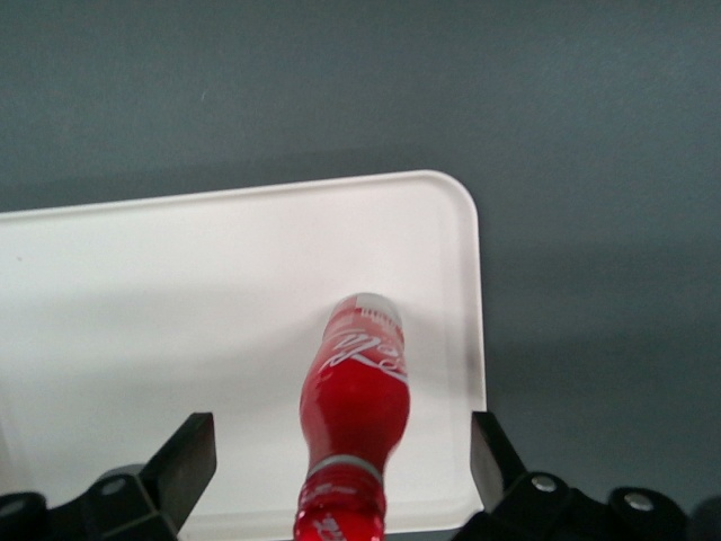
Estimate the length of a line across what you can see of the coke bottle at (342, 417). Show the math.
Physical size ≈ 4.4 cm
Edges: (300, 415), (407, 420)
Apparent size = √((407 - 300)² + (420 - 415)²) = 107 px
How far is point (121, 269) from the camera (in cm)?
30.3
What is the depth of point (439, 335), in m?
0.31
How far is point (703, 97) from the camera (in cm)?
27.7
